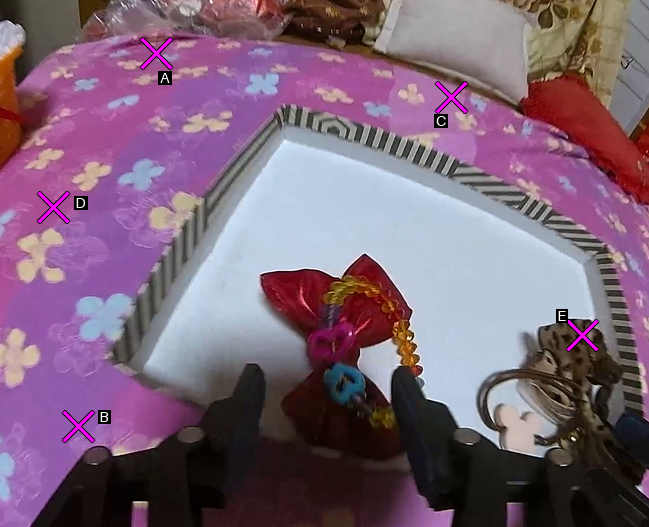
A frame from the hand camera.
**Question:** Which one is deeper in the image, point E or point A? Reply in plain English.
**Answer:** Given point A and point E, the farther one from the lens is point A.

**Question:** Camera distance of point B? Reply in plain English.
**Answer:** From the lens, point B is about 4.7 inches away.

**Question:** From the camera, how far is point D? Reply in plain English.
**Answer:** The z-distance from the camera to point D is 7.8 inches.

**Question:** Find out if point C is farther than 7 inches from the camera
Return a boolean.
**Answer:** True

